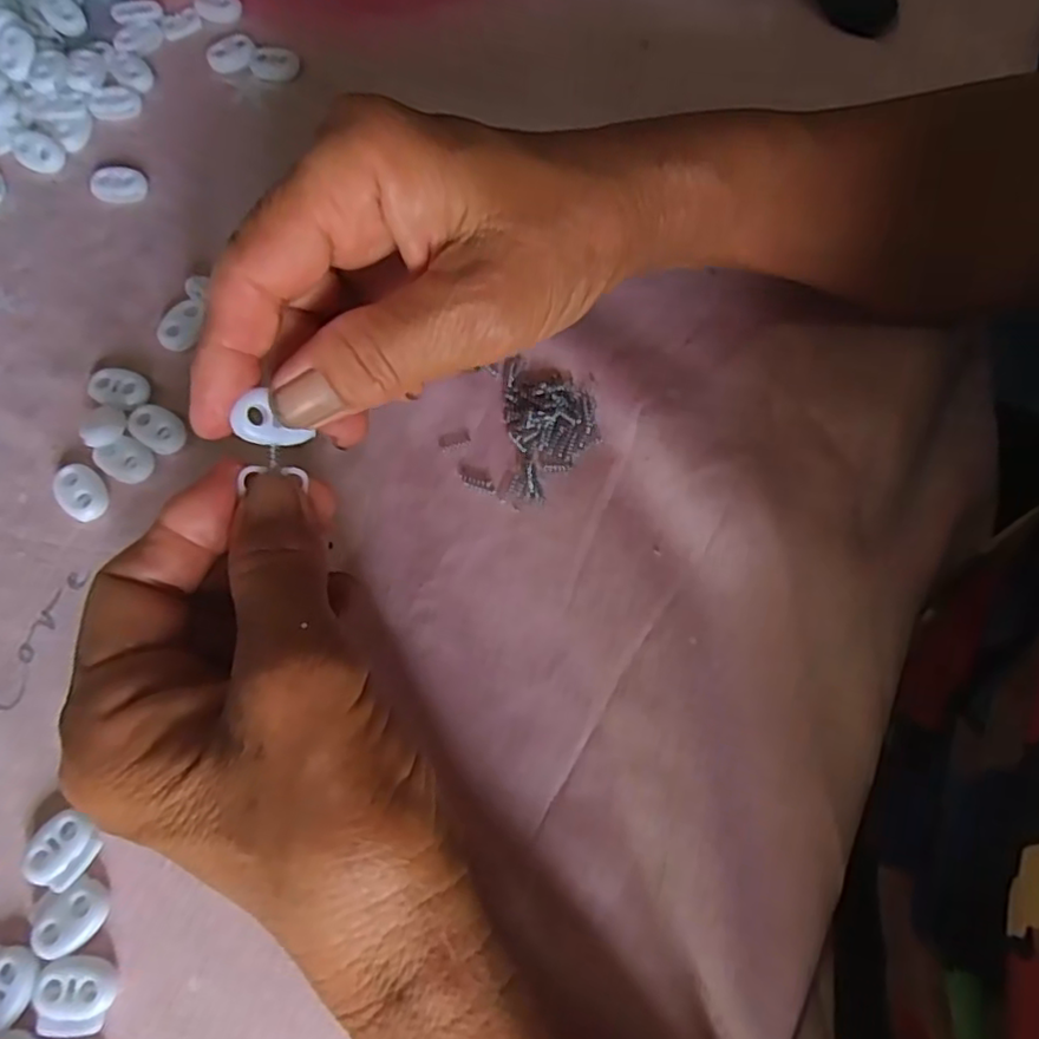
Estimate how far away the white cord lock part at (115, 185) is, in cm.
30.6
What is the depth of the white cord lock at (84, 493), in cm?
26.0
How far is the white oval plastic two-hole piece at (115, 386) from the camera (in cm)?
27.3
